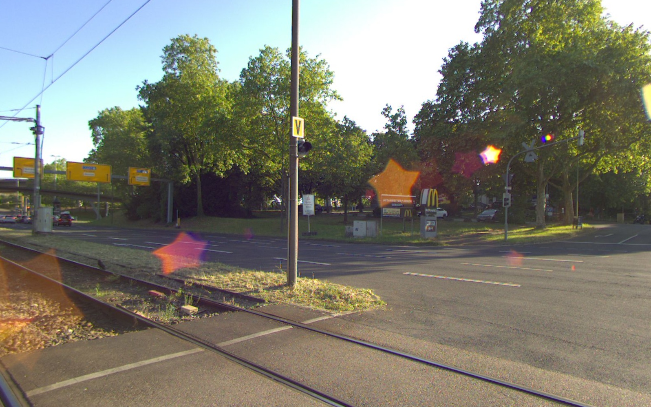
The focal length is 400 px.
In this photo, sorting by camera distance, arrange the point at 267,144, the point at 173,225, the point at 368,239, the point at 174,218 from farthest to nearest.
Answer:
the point at 174,218
the point at 173,225
the point at 267,144
the point at 368,239

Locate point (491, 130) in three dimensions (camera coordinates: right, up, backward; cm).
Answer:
(1301, 549, -3212)

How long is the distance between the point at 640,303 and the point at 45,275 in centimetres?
1277

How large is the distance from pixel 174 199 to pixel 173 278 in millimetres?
47995

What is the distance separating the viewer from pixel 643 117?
2766 cm

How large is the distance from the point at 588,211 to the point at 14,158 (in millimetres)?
75423

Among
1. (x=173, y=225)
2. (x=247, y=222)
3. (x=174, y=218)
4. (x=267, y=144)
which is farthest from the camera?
(x=174, y=218)

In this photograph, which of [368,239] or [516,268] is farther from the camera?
[368,239]

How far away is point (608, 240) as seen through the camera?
25.8m

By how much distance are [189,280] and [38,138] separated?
22.9 metres

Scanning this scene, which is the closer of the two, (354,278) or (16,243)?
(354,278)

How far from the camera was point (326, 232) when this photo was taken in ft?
103

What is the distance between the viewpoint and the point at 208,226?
41.2 meters

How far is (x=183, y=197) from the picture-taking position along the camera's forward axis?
54.8 m

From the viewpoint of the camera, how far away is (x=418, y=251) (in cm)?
1882

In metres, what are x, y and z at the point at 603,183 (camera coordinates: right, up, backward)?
(35.35, 2.43, -52.60)

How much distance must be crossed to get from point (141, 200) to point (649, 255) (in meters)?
57.8

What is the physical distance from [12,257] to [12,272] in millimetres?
4068

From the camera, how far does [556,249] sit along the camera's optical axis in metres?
20.3

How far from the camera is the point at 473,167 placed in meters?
38.6

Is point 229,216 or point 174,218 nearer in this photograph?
point 229,216

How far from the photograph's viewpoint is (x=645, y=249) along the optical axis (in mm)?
19828

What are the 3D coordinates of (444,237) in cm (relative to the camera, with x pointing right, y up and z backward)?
(806, -223, -2765)
